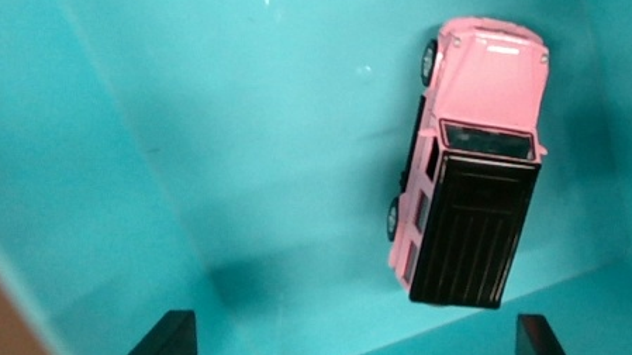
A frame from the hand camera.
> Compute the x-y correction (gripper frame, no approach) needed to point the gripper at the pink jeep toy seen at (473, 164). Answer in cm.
Right: 4.2 cm, up: 3.8 cm.
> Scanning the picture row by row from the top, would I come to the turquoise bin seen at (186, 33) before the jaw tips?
Yes.
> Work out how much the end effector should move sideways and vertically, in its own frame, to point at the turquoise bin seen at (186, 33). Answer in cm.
Left: 7.9 cm, up: 9.2 cm.
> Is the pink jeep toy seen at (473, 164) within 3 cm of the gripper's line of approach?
No.
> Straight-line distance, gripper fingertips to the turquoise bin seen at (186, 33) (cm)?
14.6 cm.
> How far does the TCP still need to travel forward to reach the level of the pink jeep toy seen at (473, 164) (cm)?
6.3 cm.
